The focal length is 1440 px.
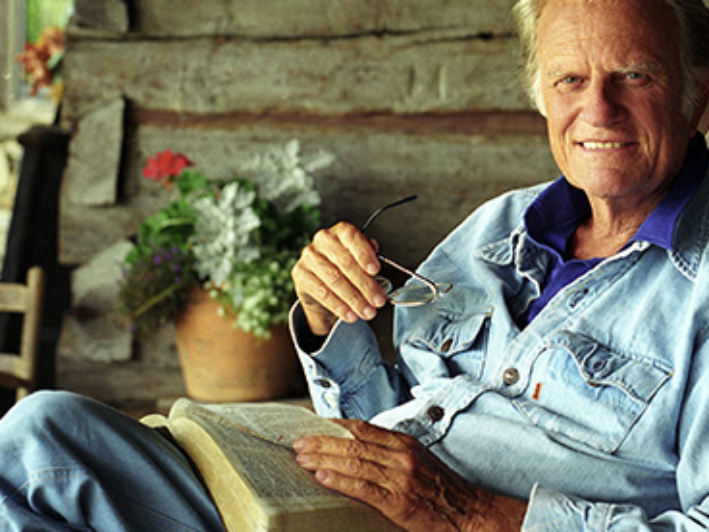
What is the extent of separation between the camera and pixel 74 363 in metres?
4.93

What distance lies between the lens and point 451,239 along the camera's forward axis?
89.5 inches

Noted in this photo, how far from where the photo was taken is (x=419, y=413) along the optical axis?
2.01m

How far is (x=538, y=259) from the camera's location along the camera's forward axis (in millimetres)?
2138

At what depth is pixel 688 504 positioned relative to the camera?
5.72 ft

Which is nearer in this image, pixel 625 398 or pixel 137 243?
pixel 625 398

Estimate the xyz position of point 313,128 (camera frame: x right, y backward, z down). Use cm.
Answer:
(-13, -475, -45)

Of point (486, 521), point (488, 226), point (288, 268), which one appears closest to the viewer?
point (486, 521)

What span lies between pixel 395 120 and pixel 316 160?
328 mm

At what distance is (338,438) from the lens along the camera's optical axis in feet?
5.62

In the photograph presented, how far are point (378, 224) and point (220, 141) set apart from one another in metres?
0.58

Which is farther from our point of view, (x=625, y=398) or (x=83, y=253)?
(x=83, y=253)

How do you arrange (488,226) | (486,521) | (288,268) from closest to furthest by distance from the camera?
(486,521) → (488,226) → (288,268)

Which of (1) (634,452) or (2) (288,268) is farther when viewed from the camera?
(2) (288,268)

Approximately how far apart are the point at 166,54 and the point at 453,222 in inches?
42.2

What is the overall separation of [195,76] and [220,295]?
0.76 m

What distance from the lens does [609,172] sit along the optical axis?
199 centimetres

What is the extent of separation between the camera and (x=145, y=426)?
1.88 metres

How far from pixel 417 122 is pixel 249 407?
2854mm

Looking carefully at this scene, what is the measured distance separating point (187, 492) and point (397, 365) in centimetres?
57

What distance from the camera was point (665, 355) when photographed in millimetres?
1843

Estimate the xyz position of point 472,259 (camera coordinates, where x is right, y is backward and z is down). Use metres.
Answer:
(0.18, -2.19, -0.01)

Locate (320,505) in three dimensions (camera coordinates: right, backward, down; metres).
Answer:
(-0.04, -1.61, 0.27)
